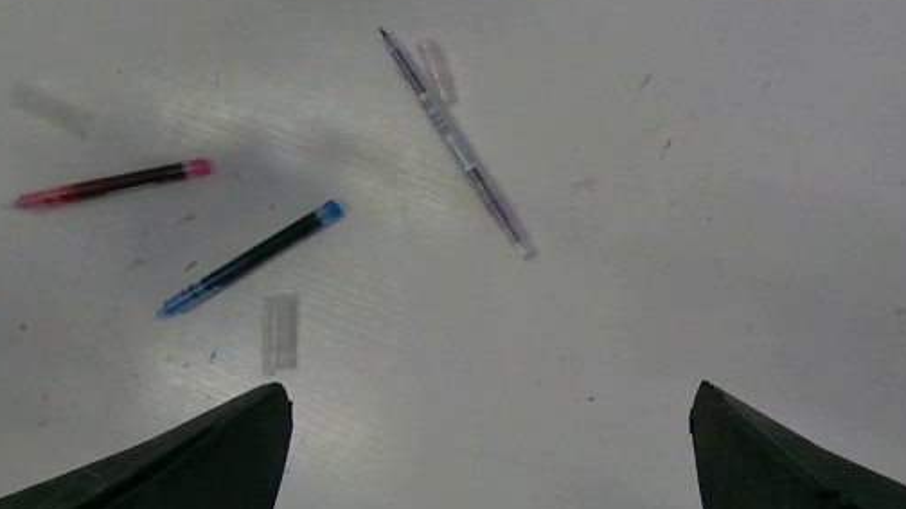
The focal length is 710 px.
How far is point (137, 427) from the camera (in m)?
0.39
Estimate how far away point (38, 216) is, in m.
0.40
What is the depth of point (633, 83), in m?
0.37
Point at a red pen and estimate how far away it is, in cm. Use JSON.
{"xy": [187, 169], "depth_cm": 39.1}
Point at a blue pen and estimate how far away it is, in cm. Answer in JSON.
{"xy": [328, 214], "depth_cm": 38.0}
